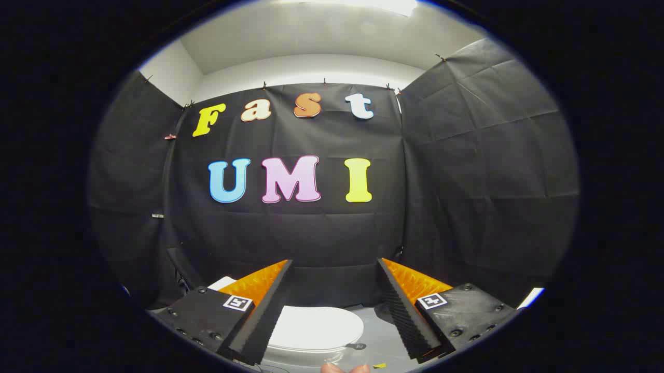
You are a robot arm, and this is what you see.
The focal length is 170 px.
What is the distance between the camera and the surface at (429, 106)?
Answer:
Approx. 88.1 cm.
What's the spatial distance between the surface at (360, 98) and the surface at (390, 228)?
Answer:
Approx. 119.0 cm.
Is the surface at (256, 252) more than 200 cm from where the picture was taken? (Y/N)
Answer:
N.
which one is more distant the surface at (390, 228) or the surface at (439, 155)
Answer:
The surface at (390, 228).
